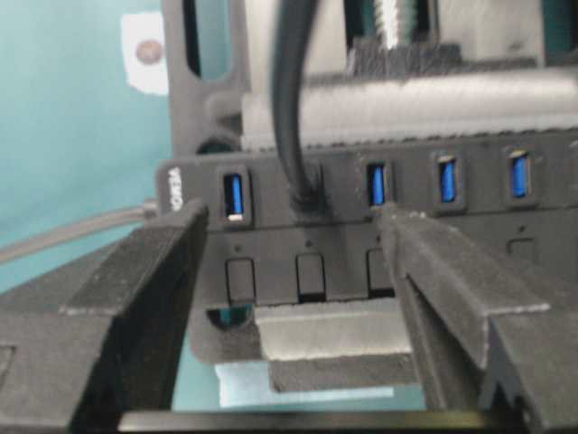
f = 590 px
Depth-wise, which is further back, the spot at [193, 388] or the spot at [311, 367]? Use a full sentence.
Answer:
Of the spot at [193, 388] and the spot at [311, 367], the more remote from the camera is the spot at [193, 388].
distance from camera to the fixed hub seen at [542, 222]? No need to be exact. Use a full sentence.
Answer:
The fixed hub seen at [542, 222] sits 17 cm from the camera.
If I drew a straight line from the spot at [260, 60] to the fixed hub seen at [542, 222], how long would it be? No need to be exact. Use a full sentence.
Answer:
The straight-line distance between the spot at [260, 60] and the fixed hub seen at [542, 222] is 10 cm.
